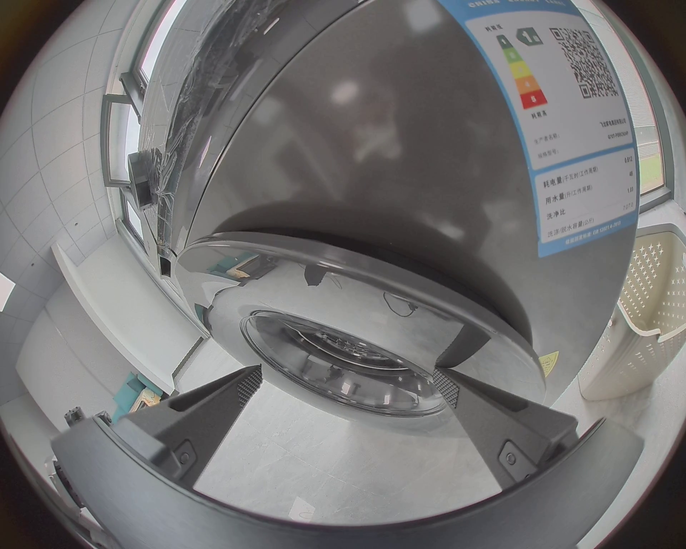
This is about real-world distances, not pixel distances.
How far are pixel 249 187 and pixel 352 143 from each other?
58mm

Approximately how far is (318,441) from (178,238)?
0.822 metres

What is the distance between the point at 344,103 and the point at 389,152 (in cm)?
2.4

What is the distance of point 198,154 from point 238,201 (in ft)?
0.123

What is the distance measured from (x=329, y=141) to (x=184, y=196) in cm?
11.3

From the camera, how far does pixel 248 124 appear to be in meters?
0.061

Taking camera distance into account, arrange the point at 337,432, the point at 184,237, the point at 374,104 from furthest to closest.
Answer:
the point at 337,432 > the point at 184,237 > the point at 374,104

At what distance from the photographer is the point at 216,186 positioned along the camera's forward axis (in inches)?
3.51

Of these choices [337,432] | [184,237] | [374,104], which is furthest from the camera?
[337,432]

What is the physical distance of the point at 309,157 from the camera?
0.068 m

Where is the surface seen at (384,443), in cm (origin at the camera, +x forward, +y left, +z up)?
(46.5, -13.3, -55.3)

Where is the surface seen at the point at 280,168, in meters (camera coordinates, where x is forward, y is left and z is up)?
(0.075, 0.029, 0.048)

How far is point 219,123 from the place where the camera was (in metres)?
0.063

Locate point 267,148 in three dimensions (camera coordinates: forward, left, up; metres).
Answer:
(0.068, 0.033, 0.055)

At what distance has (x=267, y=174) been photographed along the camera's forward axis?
0.257 ft

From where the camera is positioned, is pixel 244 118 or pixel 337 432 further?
pixel 337 432

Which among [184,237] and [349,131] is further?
[184,237]

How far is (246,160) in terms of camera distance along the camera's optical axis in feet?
0.243

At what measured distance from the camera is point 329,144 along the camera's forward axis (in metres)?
0.063

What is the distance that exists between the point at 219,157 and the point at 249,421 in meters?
1.274

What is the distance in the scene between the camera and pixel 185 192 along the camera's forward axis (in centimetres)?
9.6

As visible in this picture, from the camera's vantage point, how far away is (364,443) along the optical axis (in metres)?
0.495
